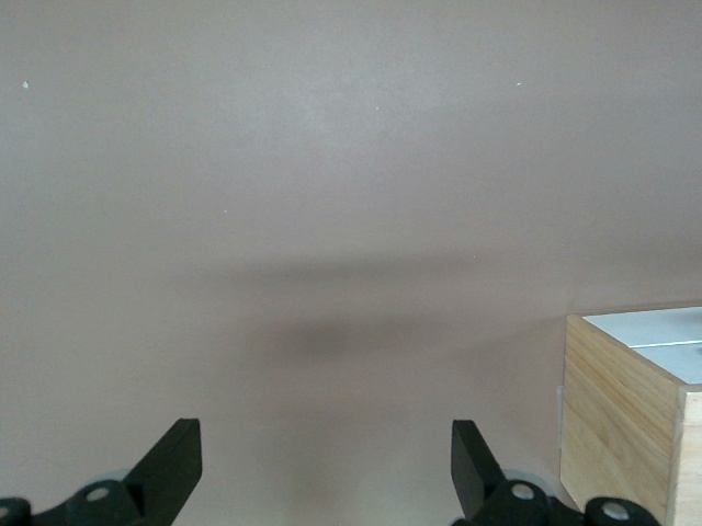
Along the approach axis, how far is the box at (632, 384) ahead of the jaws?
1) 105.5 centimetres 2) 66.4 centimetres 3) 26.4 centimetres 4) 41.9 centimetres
3)
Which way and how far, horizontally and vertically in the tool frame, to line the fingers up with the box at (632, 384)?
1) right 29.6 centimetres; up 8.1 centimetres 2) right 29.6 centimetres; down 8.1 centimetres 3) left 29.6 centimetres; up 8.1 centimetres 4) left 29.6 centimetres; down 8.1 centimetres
2)
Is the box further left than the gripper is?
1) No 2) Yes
1)
